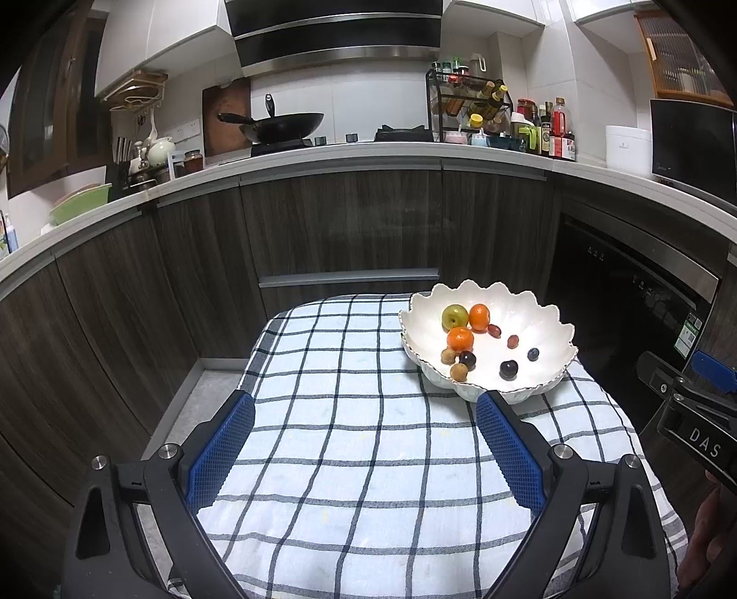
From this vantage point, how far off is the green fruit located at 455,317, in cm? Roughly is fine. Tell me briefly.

Estimated at 46 cm.

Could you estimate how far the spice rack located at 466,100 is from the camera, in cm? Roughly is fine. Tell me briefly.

Close to 86 cm.

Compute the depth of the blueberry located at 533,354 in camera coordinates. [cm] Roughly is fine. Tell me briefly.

About 39 cm from the camera.

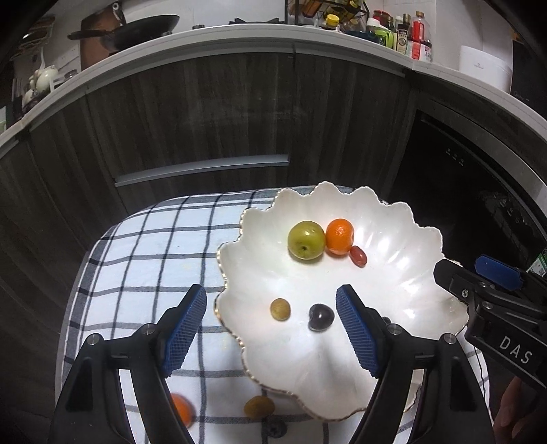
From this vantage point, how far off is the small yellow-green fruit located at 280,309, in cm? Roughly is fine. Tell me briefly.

Estimated at 20 cm.

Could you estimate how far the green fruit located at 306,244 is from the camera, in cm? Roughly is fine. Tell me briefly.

Close to 24 cm.

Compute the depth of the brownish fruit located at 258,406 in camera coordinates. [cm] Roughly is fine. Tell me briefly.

About 14 cm from the camera.

